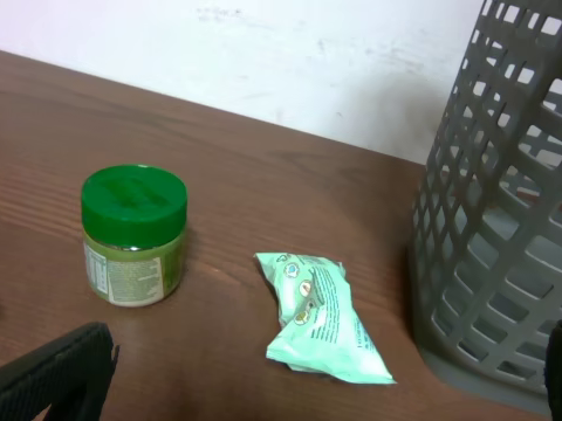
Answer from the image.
What are the camera-frame x, y, z coordinates of the green-lidded jar, in cm? The axes are x right, y up, z backward.
Answer: (-10.3, 0.8, -24.3)
In cm, what is the displacement from the camera's optical center to the packet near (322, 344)? Use the axes x right, y up, z backward.
Answer: (1.7, -8.4, -24.0)
